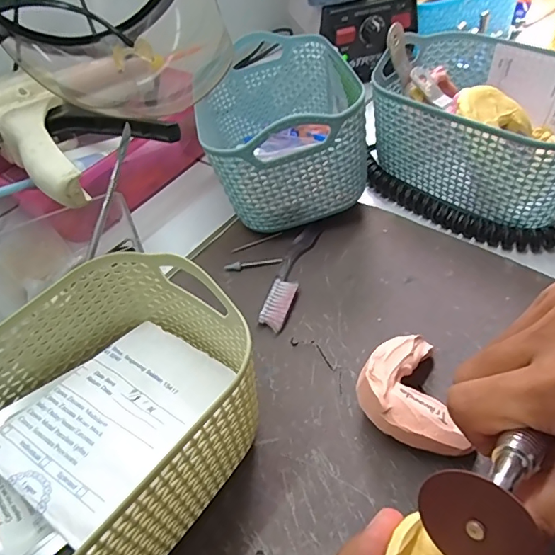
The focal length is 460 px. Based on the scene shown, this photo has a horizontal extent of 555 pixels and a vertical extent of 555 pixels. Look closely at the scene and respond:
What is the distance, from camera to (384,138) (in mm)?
372

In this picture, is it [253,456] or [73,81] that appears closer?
[253,456]

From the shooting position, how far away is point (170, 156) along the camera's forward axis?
417mm

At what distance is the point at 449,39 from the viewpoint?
1.276 ft

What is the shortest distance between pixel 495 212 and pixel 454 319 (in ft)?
0.305

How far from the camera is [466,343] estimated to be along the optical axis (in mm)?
283

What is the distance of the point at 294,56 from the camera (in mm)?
414

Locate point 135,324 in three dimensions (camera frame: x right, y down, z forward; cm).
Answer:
(-8.6, 2.9, 28.1)

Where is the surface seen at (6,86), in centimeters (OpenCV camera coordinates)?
(-20.5, -14.5, 35.0)

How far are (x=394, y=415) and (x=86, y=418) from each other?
0.151 m

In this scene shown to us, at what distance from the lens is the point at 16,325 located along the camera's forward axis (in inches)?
9.11

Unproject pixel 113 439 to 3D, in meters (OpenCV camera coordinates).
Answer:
(-0.077, 0.076, 0.217)

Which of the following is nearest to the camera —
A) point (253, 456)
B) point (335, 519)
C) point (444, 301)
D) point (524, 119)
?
point (335, 519)

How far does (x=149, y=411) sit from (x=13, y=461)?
62 millimetres

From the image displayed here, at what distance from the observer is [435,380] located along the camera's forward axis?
0.886 feet

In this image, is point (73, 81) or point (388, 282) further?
point (73, 81)

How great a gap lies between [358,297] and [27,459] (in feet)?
0.691

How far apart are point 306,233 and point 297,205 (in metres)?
0.029

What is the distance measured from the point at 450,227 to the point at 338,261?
8.9cm

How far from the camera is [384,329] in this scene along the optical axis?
11.70 inches

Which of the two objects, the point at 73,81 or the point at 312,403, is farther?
the point at 73,81

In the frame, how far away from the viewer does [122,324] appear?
0.911ft

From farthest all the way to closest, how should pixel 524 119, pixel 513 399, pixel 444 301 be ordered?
pixel 524 119 → pixel 444 301 → pixel 513 399
